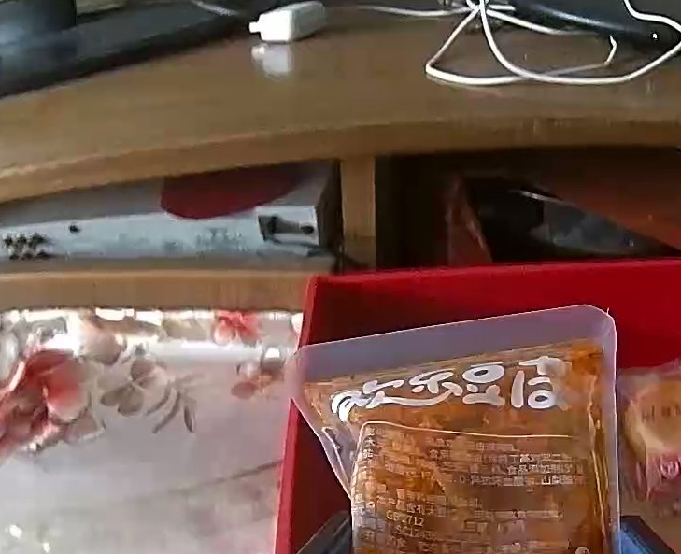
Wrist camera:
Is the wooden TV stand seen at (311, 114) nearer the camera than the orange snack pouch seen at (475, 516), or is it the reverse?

orange snack pouch

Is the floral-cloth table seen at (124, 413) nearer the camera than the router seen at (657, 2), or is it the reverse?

floral-cloth table

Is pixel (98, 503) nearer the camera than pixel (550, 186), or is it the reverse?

pixel (98, 503)

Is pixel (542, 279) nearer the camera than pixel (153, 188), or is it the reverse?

pixel (542, 279)

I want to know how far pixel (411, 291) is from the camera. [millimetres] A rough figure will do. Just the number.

353

